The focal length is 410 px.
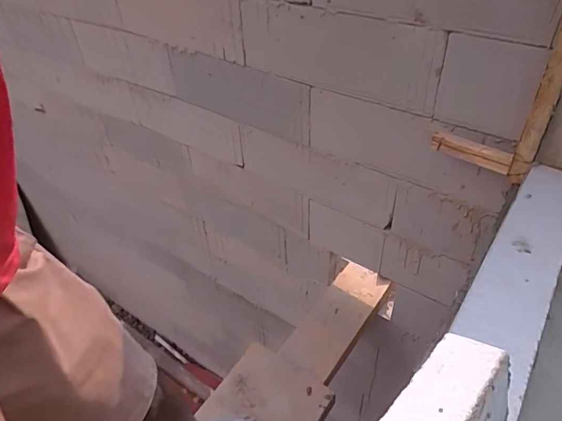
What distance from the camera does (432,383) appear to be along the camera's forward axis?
303 millimetres

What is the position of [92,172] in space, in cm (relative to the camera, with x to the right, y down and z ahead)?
(-103.5, -21.2, 233.9)

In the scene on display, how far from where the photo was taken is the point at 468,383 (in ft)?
0.96

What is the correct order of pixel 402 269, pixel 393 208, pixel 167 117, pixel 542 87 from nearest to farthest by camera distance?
1. pixel 542 87
2. pixel 393 208
3. pixel 402 269
4. pixel 167 117

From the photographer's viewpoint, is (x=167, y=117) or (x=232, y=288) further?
(x=232, y=288)

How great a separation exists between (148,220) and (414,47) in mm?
1743

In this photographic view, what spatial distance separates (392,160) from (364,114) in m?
0.15

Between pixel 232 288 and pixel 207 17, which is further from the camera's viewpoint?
pixel 232 288

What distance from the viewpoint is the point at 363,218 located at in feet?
4.24

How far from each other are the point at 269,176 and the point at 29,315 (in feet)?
3.40

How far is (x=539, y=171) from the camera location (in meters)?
0.81

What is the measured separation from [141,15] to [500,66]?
47.43 inches

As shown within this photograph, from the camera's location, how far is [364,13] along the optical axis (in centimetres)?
97.1

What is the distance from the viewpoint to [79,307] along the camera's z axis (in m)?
0.58

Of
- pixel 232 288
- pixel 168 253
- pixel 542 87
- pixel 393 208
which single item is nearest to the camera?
pixel 542 87

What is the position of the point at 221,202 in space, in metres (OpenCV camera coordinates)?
(-0.246, -0.034, 1.722)

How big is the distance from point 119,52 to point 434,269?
1426 millimetres

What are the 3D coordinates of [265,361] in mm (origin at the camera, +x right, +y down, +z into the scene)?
(-46, 478, 1297)

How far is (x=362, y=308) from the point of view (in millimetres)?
1480

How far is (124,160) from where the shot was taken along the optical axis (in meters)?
2.13

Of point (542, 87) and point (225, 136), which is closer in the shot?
point (542, 87)

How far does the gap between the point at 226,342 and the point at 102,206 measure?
1.08 metres

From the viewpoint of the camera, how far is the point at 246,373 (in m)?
1.25
